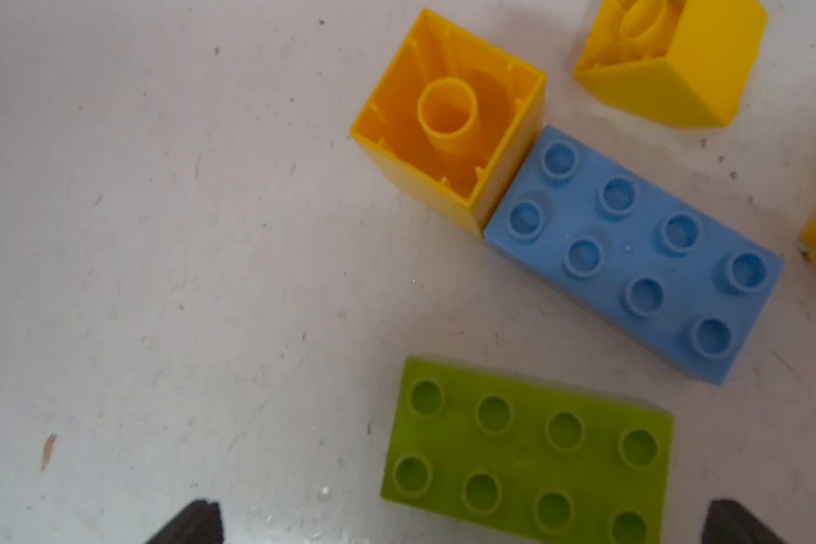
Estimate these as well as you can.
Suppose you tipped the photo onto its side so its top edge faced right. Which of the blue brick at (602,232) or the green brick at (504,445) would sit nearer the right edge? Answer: the blue brick
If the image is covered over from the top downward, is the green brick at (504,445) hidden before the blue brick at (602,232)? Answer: no
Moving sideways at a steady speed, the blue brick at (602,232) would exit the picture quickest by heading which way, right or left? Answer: right
